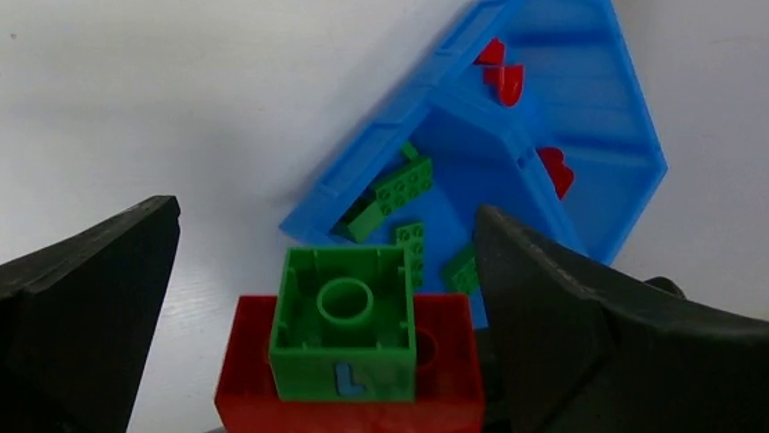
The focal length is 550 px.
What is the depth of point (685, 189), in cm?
61.8
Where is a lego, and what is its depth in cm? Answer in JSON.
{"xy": [444, 414], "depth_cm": 12.7}
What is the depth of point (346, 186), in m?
0.380
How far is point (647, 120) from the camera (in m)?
0.492
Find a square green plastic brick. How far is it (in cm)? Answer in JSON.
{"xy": [342, 337], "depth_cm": 12.2}
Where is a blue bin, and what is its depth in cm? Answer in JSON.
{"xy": [580, 106], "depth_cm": 53.0}
